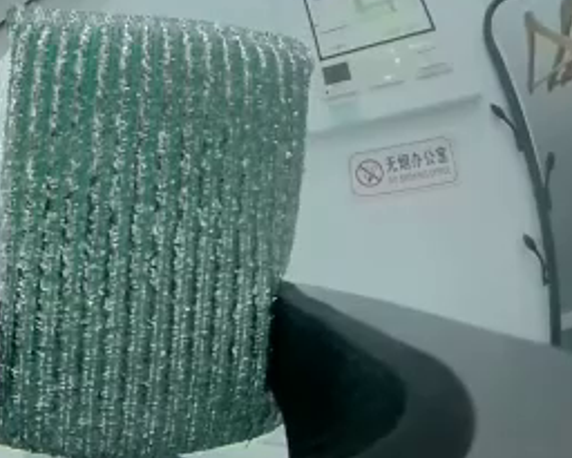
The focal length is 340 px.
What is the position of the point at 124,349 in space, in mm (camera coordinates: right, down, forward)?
(-44, 38, 94)

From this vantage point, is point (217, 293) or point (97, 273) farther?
point (217, 293)

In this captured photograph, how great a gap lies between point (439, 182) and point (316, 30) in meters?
0.494

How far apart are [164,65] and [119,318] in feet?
0.246

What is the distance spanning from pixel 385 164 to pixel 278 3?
544mm

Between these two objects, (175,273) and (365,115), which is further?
(365,115)

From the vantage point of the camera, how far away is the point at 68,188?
0.076 metres

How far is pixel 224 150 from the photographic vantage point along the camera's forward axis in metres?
0.098

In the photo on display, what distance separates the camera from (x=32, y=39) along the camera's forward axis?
62mm

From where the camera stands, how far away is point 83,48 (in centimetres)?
7.0

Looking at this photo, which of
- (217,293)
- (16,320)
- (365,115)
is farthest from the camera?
(365,115)

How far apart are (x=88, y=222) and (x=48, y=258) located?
15 millimetres

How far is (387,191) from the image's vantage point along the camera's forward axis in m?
0.884

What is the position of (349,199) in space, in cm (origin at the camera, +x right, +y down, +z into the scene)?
(15.9, -6.9, 90.7)

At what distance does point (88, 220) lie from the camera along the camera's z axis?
81 millimetres

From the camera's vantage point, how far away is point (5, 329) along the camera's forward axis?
76 millimetres

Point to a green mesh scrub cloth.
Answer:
(144, 217)

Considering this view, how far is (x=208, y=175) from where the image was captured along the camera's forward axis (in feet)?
0.319
